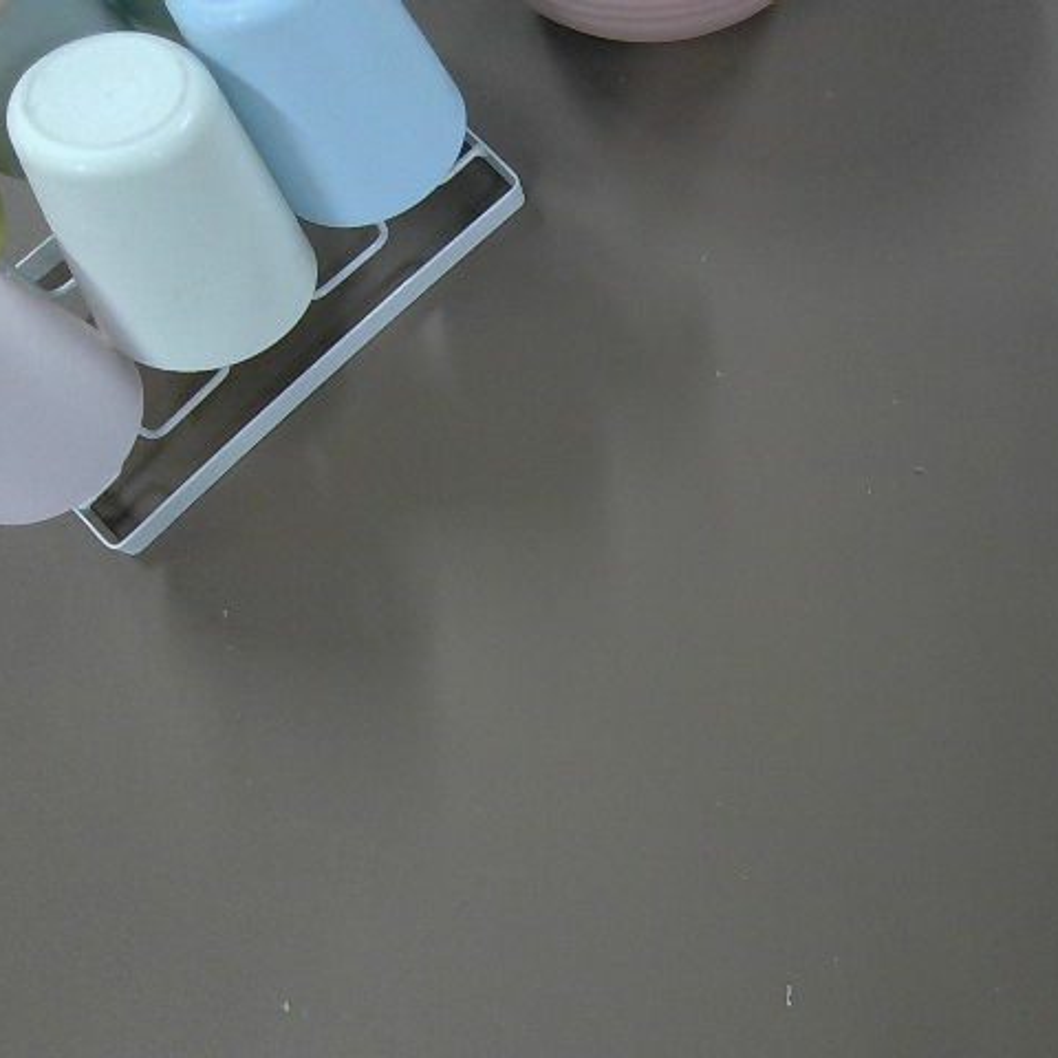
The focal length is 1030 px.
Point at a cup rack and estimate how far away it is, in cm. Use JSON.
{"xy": [214, 417], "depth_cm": 43.3}
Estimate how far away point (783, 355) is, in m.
0.43
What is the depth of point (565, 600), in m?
0.41
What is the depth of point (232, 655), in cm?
41.4
